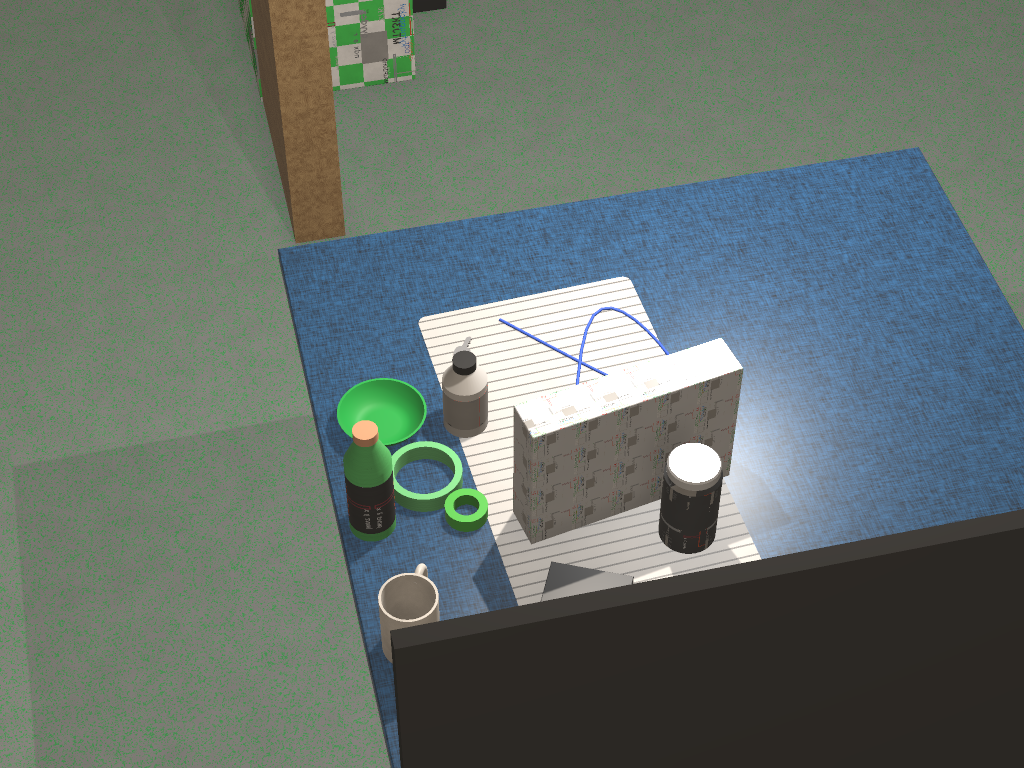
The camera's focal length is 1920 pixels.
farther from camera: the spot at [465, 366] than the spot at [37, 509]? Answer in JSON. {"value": false}
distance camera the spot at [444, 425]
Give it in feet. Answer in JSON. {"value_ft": 8.0}
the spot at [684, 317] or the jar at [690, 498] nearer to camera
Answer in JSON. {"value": "jar at [690, 498]"}
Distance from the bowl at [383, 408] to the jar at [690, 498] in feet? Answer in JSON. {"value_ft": 1.5}
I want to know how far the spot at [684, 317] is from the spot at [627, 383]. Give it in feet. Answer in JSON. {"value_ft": 1.2}
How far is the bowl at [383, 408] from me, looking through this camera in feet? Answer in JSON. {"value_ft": 8.1}
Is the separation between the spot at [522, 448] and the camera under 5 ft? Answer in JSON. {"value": false}
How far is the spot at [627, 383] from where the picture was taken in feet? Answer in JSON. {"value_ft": 7.3}
